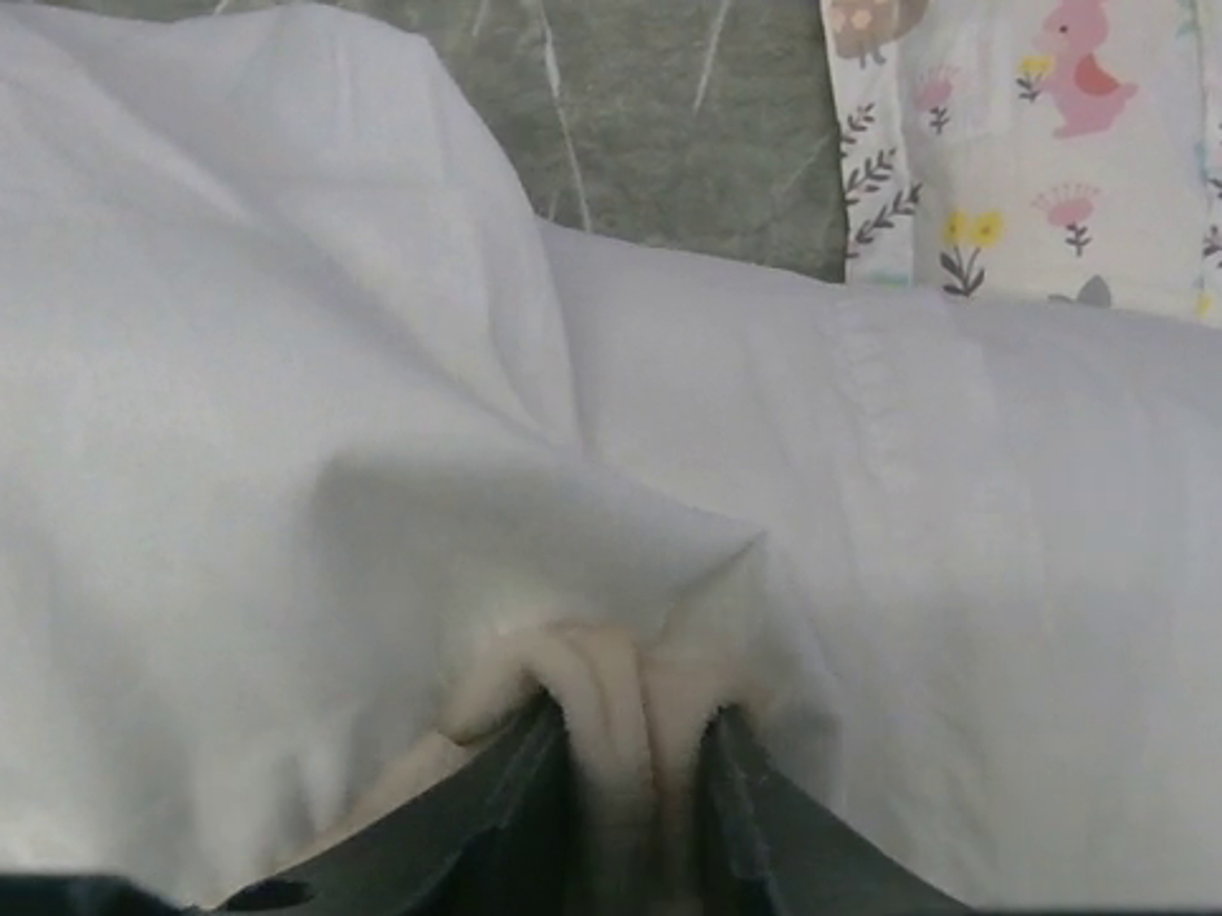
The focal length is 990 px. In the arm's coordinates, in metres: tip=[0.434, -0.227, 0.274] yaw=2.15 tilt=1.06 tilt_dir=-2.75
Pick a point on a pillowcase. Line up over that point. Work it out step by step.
Pillowcase: at (621, 681)
Spot straight below the gripper: (637, 716)
Gap right in the picture: about -0.007 m
Gap up in the picture: about 0.004 m
Picture right, in the arm's axes = (cos(yaw), sin(yaw)) = (cos(2.15), sin(2.15)) = (-0.547, 0.837)
Picture up, in the arm's axes = (-sin(yaw), cos(yaw)) = (-0.837, -0.547)
Move = gap right * picture right + gap up * picture up = -0.007 * (-0.547, 0.837) + 0.004 * (-0.837, -0.547) = (0.000, -0.008) m
New position = tip + move = (0.434, -0.227) + (0.000, -0.008) = (0.434, -0.235) m
Length of the move = sqrt(0.000^2 + (-0.008)^2) = 0.008 m
Already lined up (within 0.02 m)? 0.008 < 0.02, so yes
